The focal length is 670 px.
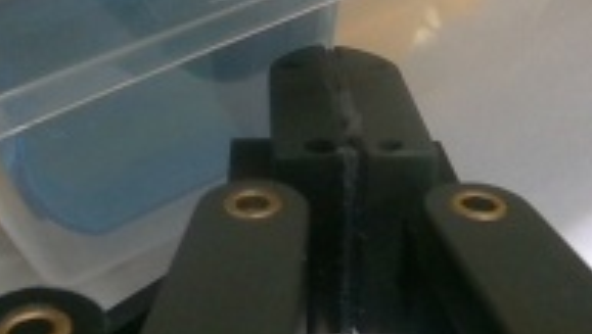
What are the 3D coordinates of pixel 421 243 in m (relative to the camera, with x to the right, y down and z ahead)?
(0.015, 0.009, 0.083)

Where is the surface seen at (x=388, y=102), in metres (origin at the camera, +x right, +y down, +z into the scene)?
(0.014, -0.010, 0.104)

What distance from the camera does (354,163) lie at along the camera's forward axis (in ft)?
0.30

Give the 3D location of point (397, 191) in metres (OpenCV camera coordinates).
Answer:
(0.014, 0.003, 0.091)

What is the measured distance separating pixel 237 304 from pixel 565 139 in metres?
0.14

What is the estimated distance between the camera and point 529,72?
195 millimetres

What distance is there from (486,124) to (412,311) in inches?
4.13

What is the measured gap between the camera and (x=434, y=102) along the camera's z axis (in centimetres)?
18.5

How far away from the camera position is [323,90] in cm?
10.9

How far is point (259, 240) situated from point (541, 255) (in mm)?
31

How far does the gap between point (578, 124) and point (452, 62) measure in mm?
39

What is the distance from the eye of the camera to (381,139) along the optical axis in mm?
94

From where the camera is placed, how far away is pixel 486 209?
84mm

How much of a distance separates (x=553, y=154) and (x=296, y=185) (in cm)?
11.2

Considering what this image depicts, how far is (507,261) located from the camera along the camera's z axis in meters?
0.07

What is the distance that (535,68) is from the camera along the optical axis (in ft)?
0.64

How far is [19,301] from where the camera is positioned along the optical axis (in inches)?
2.63

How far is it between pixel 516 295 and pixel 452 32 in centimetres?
13.6
